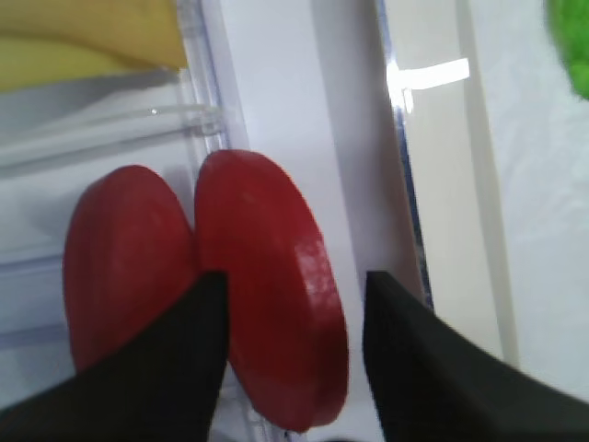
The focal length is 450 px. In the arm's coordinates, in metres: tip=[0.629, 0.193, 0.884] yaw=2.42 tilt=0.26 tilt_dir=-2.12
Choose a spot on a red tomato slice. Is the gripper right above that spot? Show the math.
Red tomato slice: pixel (259, 234)
Where the gripper would land: (299, 303)
Gap right in the image ≈ -0.009 m
Gap up in the image ≈ 0.020 m
Image right, in the arm's axes = (cos(yaw), sin(yaw)) = (cos(2.42), sin(2.42)) = (-0.751, 0.661)
Image up, in the arm's axes = (-sin(yaw), cos(yaw)) = (-0.661, -0.751)
Move = gap right × image right + gap up × image up = -0.009 × (-0.751, 0.661) + 0.020 × (-0.661, -0.751) = (-0.006, -0.021) m
Goal = tip + move = (0.629, 0.193) + (-0.006, -0.021) = (0.623, 0.172) m
Length of the move = √((-0.006)² + (-0.021)²) = 0.022 m
Lined up (within 0.02 m)? 0.022 ≥ 0.02, so no
